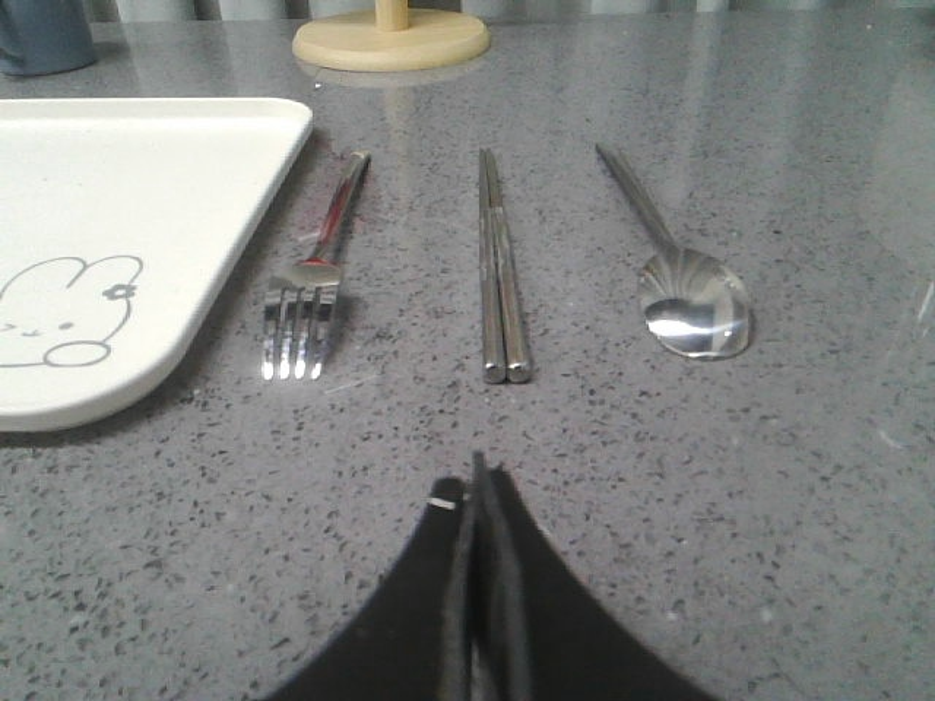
(1) To separate the spoon at (693, 300) from the fork at (300, 298) by inserting the gripper between them, on which side of the spoon at (693, 300) does it enter in the image, right or left?
Options: left | right
Solution: left
(2) From the camera's viewpoint, would 'go left of the fork at (300, 298)' be a good hint for finding the spoon at (693, 300)?
Options: yes | no
Solution: no
